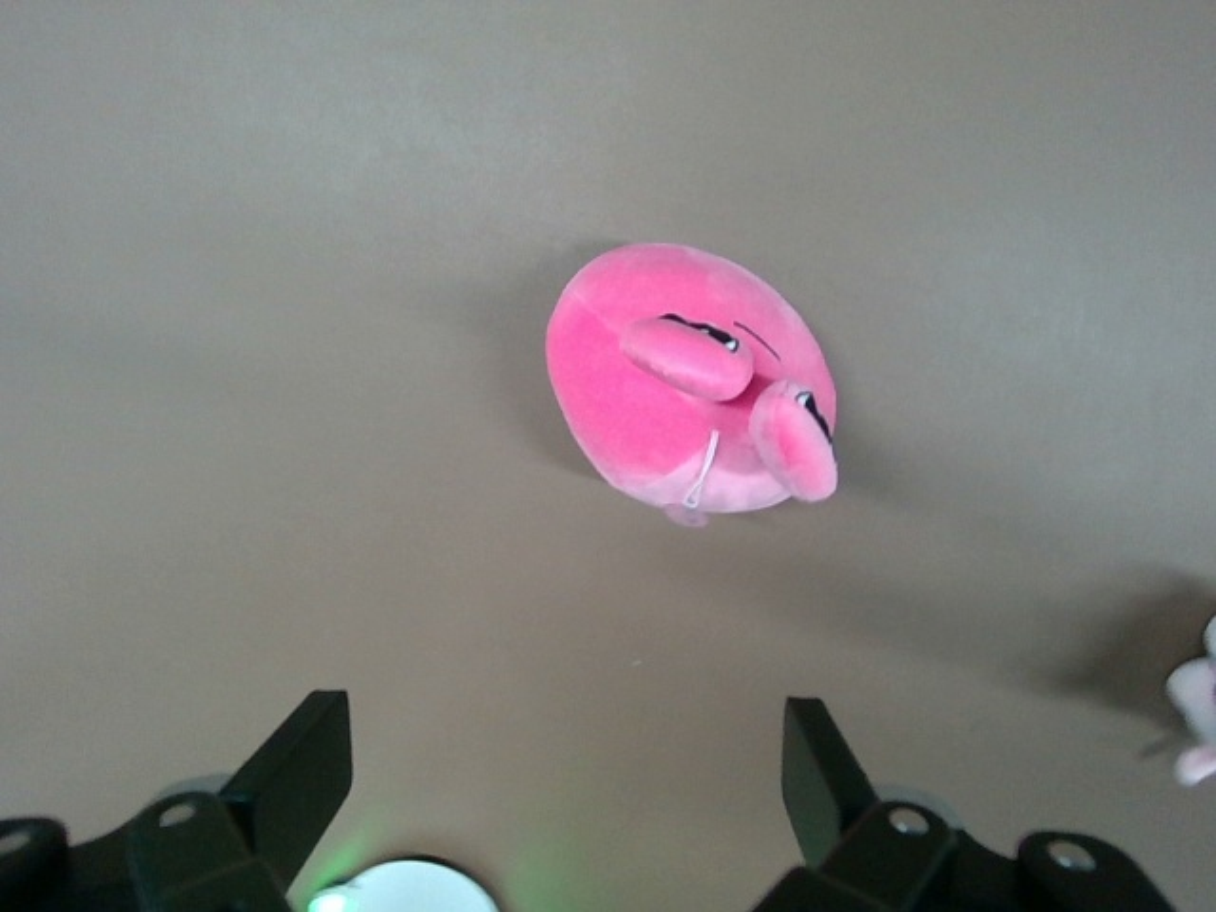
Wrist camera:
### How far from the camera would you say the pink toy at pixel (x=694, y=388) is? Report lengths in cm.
Somewhere near 32.7 centimetres.

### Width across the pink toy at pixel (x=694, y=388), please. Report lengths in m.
Approximately 0.156 metres.

